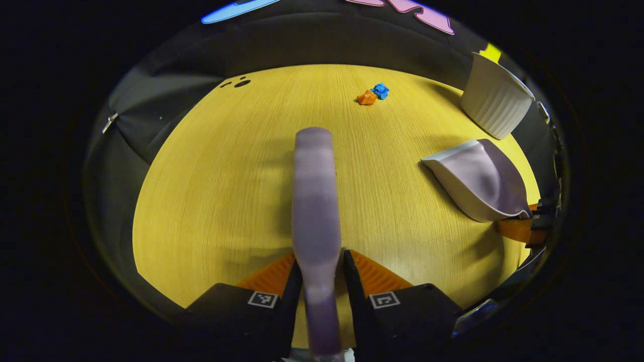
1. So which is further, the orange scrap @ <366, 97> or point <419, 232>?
the orange scrap @ <366, 97>
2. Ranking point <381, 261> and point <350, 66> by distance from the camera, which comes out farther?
point <350, 66>
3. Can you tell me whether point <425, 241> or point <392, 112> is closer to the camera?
point <425, 241>
